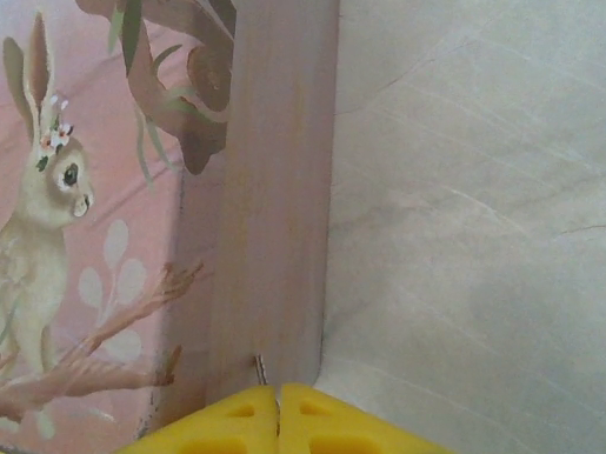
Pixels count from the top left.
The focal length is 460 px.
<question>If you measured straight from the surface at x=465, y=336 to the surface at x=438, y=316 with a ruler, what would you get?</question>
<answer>0.9cm</answer>
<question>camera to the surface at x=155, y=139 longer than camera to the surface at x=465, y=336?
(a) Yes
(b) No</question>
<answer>b</answer>
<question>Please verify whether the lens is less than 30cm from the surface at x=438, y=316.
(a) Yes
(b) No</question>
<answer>a</answer>
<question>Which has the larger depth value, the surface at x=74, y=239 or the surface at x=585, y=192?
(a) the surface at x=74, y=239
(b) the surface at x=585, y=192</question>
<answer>b</answer>
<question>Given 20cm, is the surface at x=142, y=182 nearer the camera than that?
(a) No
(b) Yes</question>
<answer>b</answer>
